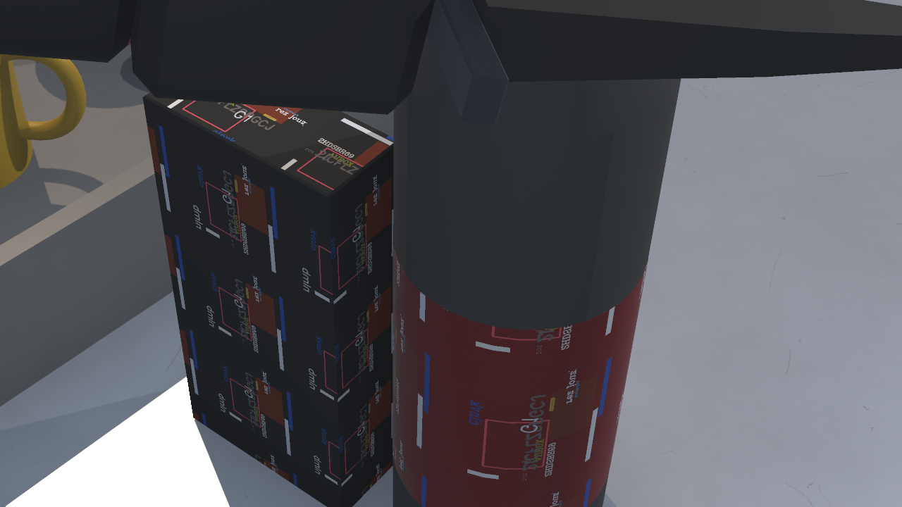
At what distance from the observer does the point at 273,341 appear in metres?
0.516

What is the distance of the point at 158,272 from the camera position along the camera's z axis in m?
0.640

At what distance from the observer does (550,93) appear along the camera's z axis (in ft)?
1.228

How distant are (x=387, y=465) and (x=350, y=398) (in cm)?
6.9

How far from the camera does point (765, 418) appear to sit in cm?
60.9

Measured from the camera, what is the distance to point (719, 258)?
2.245 ft

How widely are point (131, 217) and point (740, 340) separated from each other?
29.1cm

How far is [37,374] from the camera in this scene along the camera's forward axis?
60.9cm

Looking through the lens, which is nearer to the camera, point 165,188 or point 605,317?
point 605,317

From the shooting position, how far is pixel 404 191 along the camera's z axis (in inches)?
16.71

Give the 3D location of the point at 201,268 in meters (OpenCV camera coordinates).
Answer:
(-0.096, 0.006, 0.518)

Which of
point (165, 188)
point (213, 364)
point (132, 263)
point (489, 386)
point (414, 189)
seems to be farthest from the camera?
point (132, 263)

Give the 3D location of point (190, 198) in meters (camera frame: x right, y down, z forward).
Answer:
(-0.096, -0.020, 0.494)

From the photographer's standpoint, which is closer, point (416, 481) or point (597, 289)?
point (597, 289)

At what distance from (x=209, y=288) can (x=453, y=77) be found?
0.327 m

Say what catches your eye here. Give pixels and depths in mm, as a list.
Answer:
- box (283, 283): 487 mm

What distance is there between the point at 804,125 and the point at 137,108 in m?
0.378

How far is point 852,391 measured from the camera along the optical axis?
2.041ft
